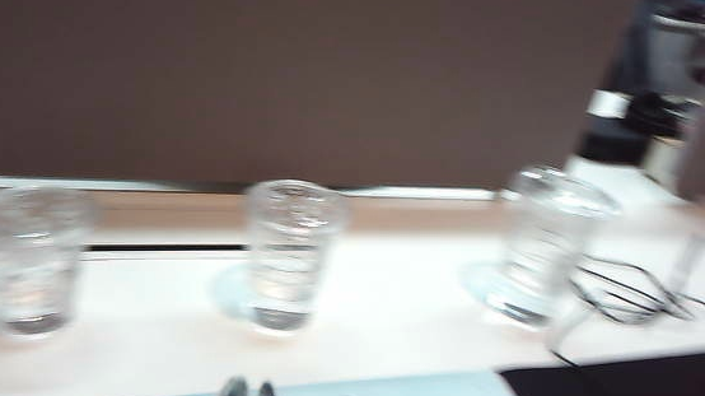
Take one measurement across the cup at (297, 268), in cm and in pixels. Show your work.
Physical size ≈ 13.5 cm
Edges: (297, 181), (297, 327)
Size in pixels = 327 - 181 = 146 px
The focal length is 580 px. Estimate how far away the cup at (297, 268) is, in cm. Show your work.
Depth = focal length × physical size / size in pixels = 580 × 13.5 / 146 = 53.6 cm
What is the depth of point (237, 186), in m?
0.778
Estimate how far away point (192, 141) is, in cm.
71.3
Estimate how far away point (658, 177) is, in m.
1.061
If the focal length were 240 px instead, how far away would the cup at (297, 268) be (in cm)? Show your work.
Depth = focal length × physical size / size in pixels = 240 × 13.5 / 146 = 22.2 cm
